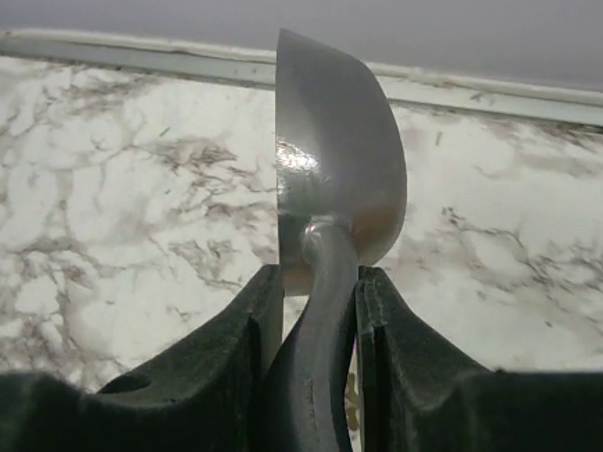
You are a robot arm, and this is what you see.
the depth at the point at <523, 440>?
32mm.
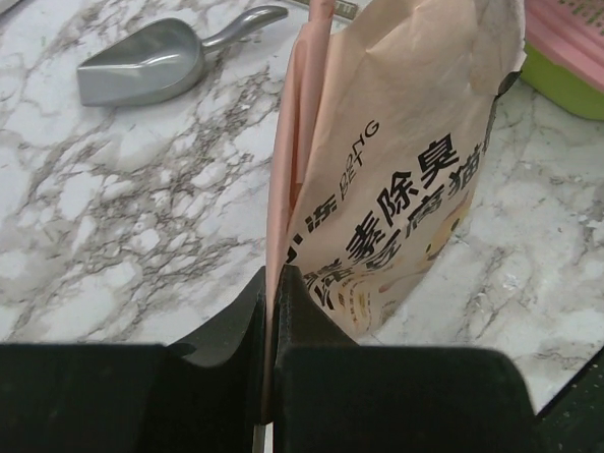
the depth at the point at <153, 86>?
429mm.
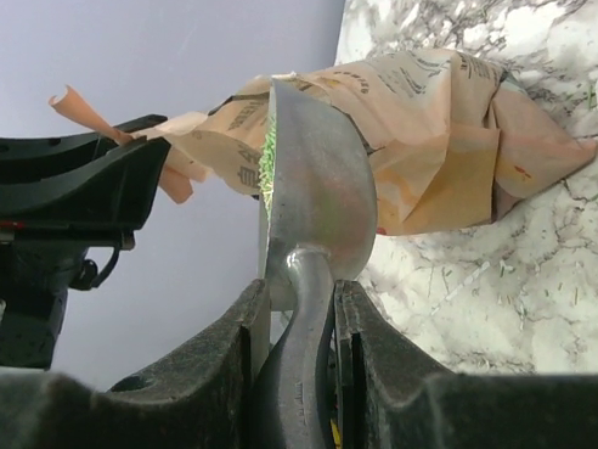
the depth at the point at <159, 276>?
805mm.
